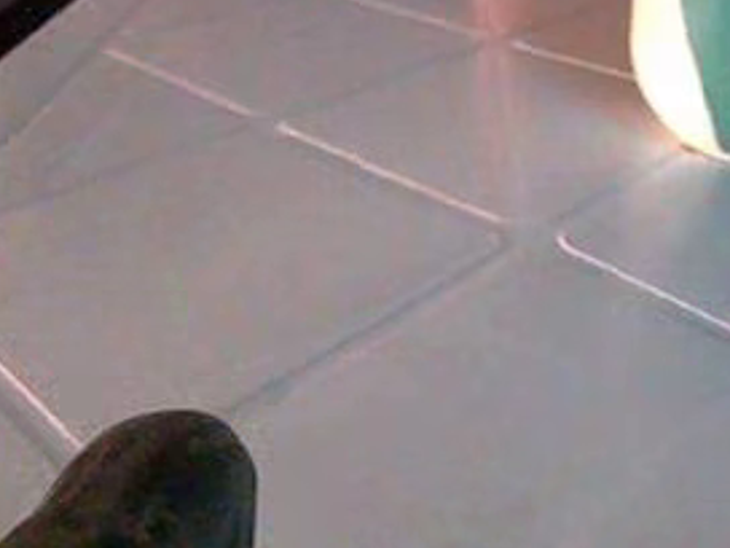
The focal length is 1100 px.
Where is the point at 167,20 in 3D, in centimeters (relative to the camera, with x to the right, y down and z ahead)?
(-6.7, -8.7, 41.1)

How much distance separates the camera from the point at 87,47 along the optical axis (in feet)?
1.258

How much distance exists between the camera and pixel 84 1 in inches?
17.26

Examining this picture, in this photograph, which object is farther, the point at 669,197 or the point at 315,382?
the point at 669,197

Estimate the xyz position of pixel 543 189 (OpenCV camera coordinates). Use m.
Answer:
(0.043, -0.020, 0.263)

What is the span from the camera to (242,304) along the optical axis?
8.68 inches

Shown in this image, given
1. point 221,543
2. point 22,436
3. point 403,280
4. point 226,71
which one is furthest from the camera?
point 226,71

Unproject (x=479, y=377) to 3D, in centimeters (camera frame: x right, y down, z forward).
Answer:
(2.0, 1.8, 19.2)

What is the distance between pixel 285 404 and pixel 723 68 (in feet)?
0.442

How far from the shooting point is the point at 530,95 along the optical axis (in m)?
0.321

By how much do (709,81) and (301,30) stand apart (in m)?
0.172

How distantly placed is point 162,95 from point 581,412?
0.637 feet

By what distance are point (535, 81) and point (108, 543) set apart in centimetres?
27.6

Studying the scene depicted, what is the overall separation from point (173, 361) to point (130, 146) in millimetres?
111

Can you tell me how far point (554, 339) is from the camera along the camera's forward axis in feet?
0.664

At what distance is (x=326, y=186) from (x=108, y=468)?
0.187 meters

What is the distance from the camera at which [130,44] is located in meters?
0.385

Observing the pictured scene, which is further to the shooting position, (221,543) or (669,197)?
(669,197)

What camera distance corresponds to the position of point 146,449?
89mm

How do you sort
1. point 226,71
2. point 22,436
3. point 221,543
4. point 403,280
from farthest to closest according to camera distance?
1. point 226,71
2. point 403,280
3. point 22,436
4. point 221,543

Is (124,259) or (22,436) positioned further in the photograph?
(124,259)

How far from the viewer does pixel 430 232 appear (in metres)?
0.245

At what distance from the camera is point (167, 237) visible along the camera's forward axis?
0.818 ft
